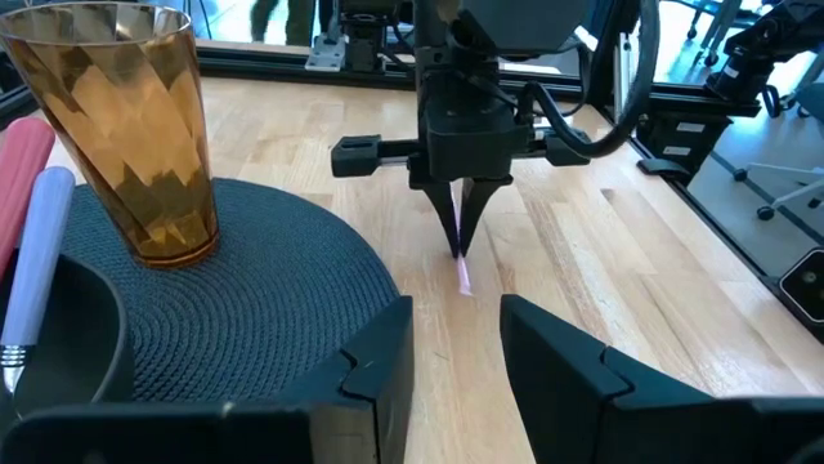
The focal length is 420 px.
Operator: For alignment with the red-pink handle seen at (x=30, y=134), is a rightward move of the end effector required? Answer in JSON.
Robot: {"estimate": false}
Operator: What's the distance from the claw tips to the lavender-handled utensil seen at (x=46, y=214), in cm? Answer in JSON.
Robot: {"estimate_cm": 20.5}
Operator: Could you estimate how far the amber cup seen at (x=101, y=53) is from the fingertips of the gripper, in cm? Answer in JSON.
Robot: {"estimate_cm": 21.9}
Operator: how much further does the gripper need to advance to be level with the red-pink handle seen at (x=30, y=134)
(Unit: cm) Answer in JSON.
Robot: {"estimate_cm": 11.2}
